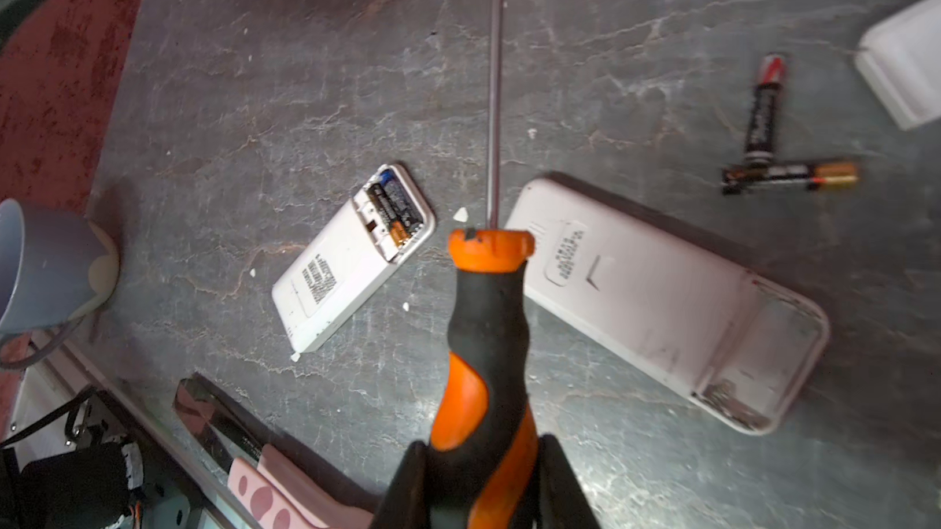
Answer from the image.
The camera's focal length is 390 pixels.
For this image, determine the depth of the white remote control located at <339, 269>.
0.247 m
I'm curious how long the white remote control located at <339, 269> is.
0.129 m
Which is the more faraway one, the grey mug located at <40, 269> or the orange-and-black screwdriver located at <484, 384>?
the grey mug
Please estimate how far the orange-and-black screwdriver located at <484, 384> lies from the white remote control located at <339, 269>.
0.188 m
